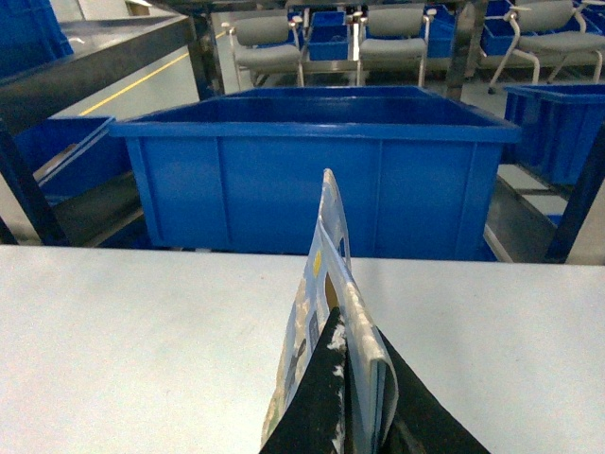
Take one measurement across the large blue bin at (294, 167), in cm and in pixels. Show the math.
True size ≈ 43.6 cm
Opposite edges: (132, 162), (495, 175)
Size in the image = √((495 - 132)² + (175 - 162)²) = 363 px
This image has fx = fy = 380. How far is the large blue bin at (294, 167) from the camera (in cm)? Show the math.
Depth = focal length × true size / size in the image = 380 × 43.6 / 363 = 45.6 cm
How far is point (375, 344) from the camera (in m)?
0.078
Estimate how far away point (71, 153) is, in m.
1.091
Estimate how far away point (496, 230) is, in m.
0.595
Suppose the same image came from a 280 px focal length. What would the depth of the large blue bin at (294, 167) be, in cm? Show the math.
Depth = focal length × true size / size in the image = 280 × 43.6 / 363 = 33.6 cm
